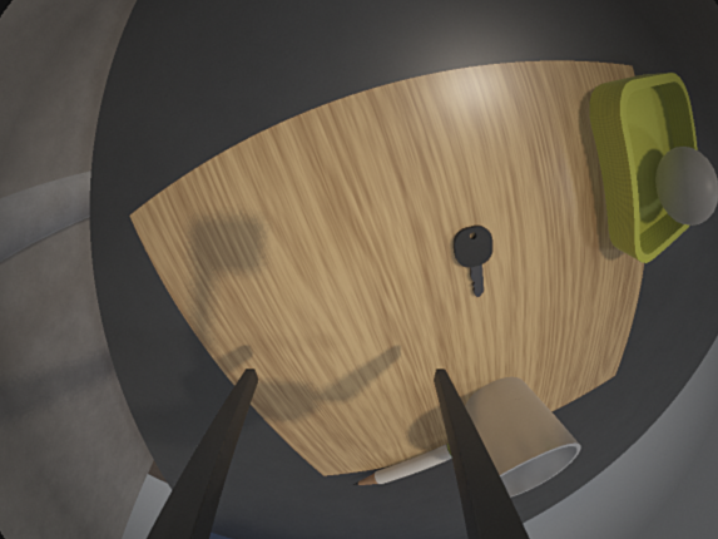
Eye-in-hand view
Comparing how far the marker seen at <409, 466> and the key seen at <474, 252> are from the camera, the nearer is the key.
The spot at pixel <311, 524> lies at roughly 0.359 m from the camera.
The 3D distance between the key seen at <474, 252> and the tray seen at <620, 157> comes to 0.111 m.
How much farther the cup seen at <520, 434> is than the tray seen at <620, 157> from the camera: 0.033 m.
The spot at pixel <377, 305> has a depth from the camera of 0.156 m.
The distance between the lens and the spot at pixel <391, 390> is 0.185 m.
